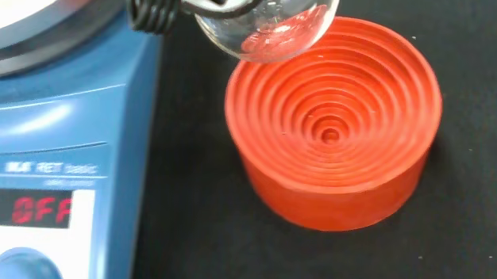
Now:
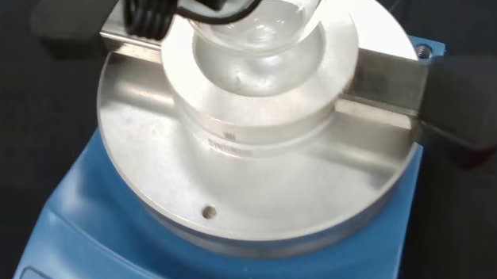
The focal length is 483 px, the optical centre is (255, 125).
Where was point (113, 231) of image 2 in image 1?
out of view
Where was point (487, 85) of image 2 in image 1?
out of view
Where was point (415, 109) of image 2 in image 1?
out of view
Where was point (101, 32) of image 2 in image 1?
out of view
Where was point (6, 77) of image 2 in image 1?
out of view
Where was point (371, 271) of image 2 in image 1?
[118, 55]
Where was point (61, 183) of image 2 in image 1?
out of view
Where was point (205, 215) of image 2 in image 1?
out of view
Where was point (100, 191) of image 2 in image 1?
out of view
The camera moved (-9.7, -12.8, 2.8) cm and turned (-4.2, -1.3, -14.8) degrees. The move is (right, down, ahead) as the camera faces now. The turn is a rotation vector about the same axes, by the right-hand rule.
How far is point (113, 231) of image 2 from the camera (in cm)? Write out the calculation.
Same point in image 1: out of view, so can't triangulate
Depth by eye ≈ 21.5 cm
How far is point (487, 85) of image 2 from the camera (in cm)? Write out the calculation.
Same point in image 1: out of view, so can't triangulate
Depth by eye ≈ 17.8 cm
